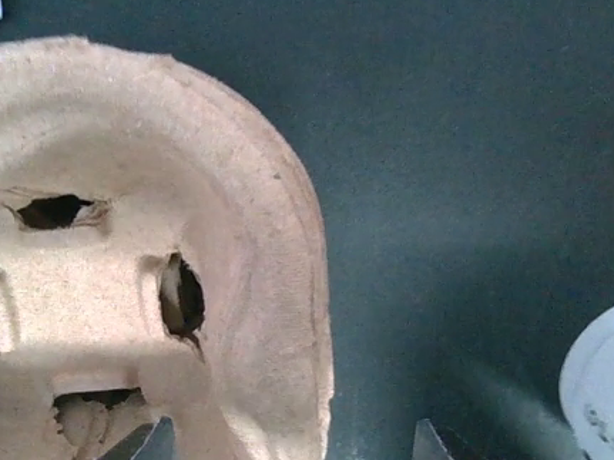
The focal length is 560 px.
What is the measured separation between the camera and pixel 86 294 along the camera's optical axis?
12.6cm

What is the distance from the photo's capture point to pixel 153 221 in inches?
4.81

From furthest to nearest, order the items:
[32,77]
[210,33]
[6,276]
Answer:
[210,33], [6,276], [32,77]

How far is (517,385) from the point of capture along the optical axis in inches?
7.23

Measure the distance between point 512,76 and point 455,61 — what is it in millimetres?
17

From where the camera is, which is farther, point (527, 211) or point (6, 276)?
point (527, 211)

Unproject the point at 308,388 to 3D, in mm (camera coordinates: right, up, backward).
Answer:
(0, -25, -88)

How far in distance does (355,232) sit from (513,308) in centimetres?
5.7

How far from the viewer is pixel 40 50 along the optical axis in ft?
0.253

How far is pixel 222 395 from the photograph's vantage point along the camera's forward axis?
0.091m

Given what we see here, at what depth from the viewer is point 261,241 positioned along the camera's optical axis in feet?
0.272

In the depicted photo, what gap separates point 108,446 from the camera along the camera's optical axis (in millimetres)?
124

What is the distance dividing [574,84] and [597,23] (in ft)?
0.056

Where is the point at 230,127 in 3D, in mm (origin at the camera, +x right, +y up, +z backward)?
(-11, 15, -81)

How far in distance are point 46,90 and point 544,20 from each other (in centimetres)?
13.7

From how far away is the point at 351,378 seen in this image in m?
0.182

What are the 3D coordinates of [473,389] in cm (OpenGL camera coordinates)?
(5.5, -5.3, -18.4)

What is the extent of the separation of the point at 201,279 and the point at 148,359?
0.029m

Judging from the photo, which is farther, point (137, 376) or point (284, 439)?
point (137, 376)

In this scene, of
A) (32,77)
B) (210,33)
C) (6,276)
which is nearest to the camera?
(32,77)

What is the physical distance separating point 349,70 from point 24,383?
119 mm

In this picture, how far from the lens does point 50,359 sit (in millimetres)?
129

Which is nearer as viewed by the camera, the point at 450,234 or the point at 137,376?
the point at 137,376
